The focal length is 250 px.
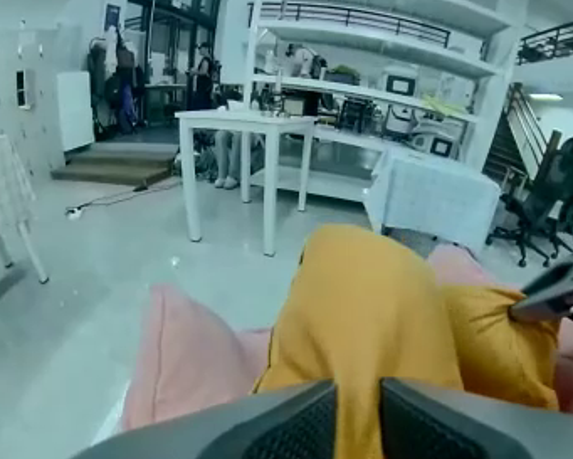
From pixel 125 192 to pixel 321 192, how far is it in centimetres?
179.7

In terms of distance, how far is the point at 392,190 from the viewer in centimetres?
123.0

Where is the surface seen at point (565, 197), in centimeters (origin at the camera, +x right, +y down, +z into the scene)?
(205.0, -32.7, 118.2)

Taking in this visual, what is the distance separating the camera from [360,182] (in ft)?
7.873

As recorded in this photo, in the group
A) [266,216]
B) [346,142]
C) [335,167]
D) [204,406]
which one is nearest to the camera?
[204,406]

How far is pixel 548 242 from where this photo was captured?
1806mm

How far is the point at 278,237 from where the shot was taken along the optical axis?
5.555ft

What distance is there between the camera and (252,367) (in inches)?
14.96

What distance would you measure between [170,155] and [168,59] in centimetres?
330.9

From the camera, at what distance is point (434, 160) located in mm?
1455

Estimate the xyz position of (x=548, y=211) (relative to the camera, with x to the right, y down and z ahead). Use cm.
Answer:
(195.8, -21.4, 128.1)

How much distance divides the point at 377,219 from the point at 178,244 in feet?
3.897

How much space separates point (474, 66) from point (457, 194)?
1196 millimetres

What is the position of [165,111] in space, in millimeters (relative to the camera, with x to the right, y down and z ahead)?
(-2159, -2038, 4298)

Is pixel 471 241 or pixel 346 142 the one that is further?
pixel 346 142

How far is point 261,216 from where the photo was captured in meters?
1.979

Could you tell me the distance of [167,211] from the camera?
1.985 metres

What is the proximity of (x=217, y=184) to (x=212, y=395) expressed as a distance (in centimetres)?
243.2

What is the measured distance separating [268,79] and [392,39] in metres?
0.935

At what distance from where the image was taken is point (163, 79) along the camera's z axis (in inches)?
158.98

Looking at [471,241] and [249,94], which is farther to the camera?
[249,94]

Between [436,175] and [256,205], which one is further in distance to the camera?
[256,205]

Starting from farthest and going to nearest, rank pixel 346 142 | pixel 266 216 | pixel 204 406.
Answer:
pixel 346 142 → pixel 266 216 → pixel 204 406
